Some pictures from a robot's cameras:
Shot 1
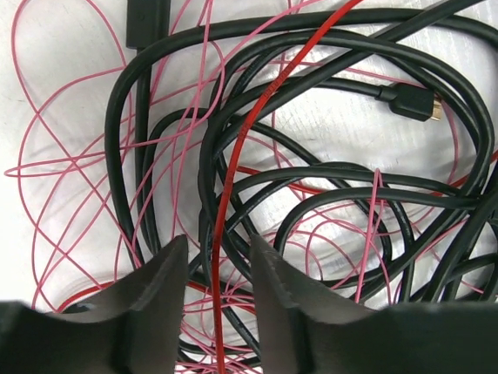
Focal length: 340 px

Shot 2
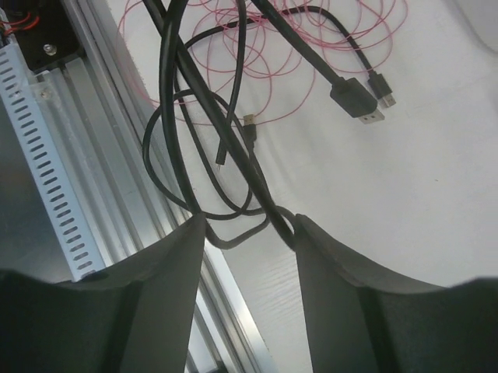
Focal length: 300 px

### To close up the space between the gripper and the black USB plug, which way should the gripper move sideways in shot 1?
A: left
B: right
B: right

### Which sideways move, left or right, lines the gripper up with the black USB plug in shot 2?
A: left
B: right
B: right

